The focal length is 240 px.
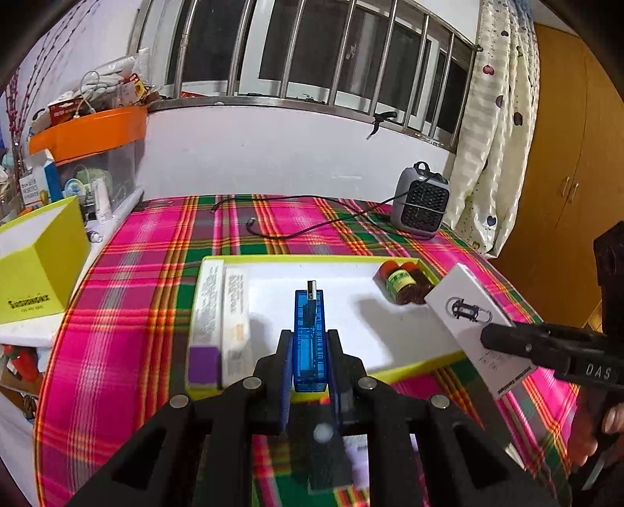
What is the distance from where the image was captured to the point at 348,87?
0.597 m

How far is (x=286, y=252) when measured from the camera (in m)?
0.325

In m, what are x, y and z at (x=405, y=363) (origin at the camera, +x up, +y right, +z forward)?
(-0.088, 0.095, 0.211)

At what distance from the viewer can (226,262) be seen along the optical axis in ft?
0.799

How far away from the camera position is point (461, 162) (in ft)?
2.292

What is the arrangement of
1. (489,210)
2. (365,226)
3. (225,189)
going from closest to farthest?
1. (365,226)
2. (225,189)
3. (489,210)

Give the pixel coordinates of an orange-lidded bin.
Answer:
(90, 132)

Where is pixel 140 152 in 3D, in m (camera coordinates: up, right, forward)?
(0.316, -0.441, 0.449)

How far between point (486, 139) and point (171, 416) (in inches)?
39.79

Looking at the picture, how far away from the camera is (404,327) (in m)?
0.247

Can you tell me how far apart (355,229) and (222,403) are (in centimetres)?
39.9

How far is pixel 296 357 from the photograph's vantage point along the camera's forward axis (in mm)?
108

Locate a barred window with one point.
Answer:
[312, 58]

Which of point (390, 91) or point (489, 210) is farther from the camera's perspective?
point (489, 210)

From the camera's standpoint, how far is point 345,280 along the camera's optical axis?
0.969 ft

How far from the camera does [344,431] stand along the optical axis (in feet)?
0.213

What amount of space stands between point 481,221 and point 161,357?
1021mm

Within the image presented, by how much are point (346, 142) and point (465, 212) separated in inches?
21.92

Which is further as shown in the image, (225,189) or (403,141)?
(403,141)
